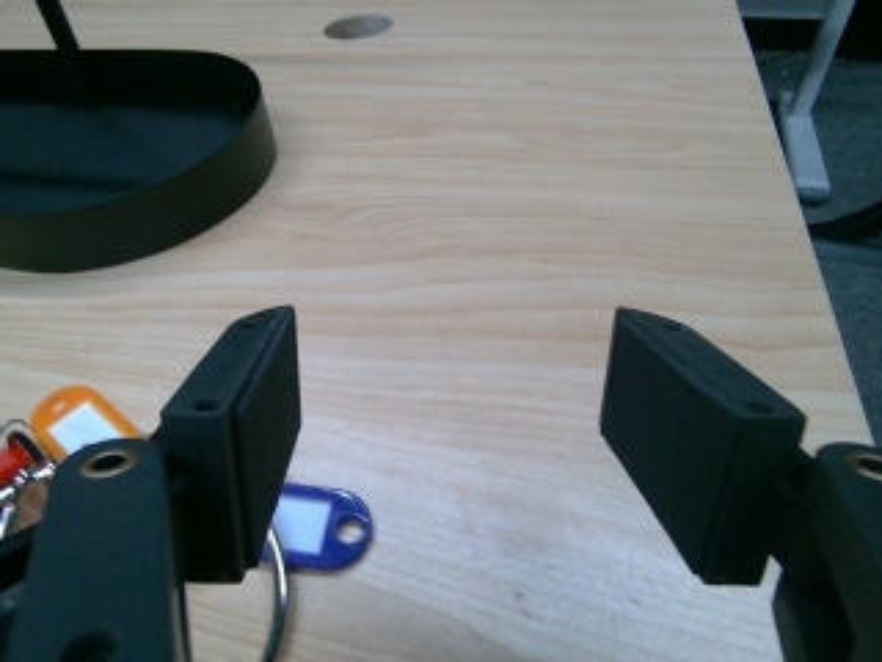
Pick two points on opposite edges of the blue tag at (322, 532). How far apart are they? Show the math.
Actual size ≈ 2.0 cm
Edges: (322, 489), (322, 569)
Size in the image = 569 − 489 = 80 px
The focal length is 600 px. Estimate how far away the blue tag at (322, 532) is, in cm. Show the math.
Distance = focal length × actual size / size in the image = 600 × 2.0 / 80 = 15.0 cm
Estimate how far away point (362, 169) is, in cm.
28.4
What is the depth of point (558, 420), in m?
0.176
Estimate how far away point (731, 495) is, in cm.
7.3
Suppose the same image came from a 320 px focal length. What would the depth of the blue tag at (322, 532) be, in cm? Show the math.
Distance = focal length × actual size / size in the image = 320 × 2.0 / 80 = 8.0 cm
